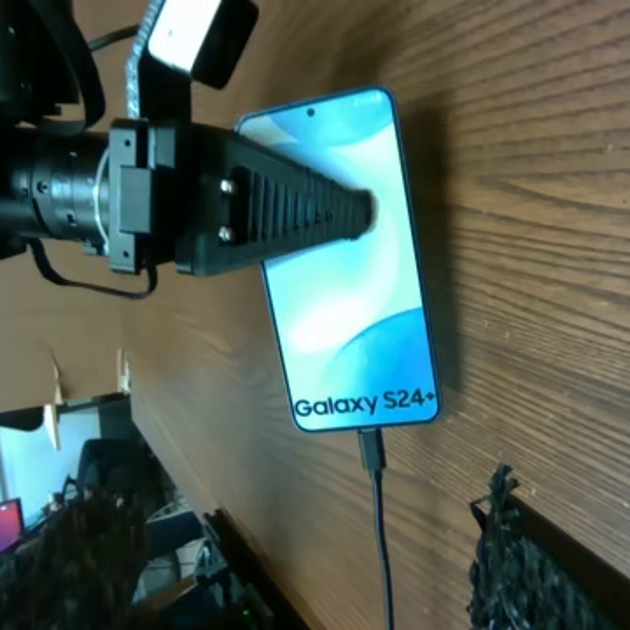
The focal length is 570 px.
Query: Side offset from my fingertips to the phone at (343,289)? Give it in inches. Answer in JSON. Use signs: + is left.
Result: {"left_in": -0.6}
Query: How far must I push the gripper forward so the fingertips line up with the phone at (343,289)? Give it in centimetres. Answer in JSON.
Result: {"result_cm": 17.3}
